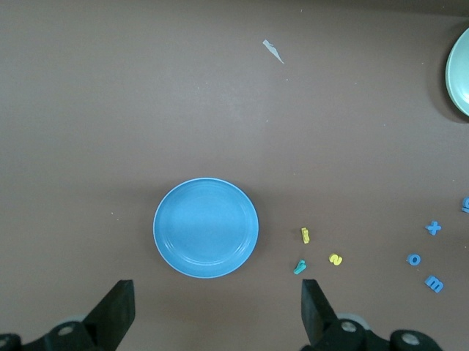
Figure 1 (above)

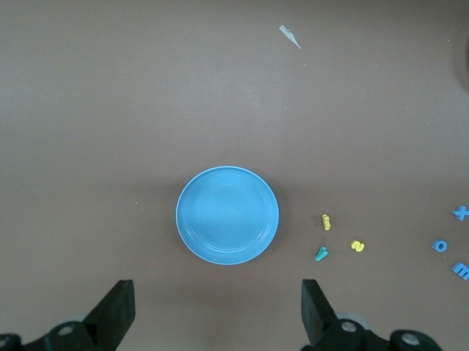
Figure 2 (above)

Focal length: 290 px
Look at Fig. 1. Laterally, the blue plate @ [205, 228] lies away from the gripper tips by 5.2 centimeters to the left.
